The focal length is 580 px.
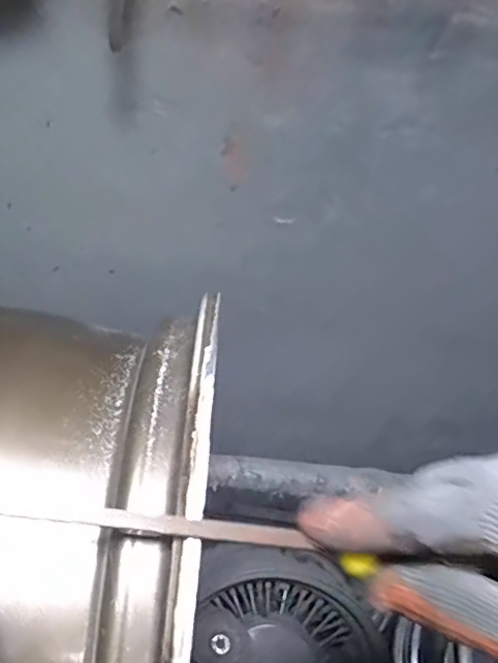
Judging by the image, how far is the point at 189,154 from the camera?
1.944ft

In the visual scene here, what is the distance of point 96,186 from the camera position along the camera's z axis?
0.628 m

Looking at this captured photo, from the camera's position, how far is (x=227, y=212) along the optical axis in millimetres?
646

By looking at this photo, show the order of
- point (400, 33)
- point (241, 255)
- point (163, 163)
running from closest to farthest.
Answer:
point (400, 33)
point (163, 163)
point (241, 255)

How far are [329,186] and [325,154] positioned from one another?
34 millimetres

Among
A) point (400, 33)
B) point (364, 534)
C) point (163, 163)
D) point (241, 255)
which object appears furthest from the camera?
point (241, 255)

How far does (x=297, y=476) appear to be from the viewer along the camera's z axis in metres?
0.642

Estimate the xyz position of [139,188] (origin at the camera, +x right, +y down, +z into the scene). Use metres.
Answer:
(-0.120, -0.141, 0.628)

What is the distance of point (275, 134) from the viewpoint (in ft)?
1.898

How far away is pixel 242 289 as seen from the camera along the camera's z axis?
75.6 cm

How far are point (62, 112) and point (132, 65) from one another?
0.271 ft

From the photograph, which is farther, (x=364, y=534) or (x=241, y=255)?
(x=241, y=255)

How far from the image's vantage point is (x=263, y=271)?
720 millimetres

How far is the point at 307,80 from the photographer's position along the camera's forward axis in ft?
1.773

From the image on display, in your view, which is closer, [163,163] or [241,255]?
[163,163]

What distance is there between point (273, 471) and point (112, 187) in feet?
1.147

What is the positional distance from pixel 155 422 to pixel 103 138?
1.248 ft

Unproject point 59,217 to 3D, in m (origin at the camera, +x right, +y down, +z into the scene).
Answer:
(-0.217, -0.121, 0.656)

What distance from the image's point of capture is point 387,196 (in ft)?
2.044

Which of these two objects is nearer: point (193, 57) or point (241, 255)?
point (193, 57)

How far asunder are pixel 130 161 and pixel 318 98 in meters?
0.183

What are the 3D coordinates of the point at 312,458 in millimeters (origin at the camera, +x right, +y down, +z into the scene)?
(96, 218, 971)

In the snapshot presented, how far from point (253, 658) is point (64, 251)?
2.285 feet
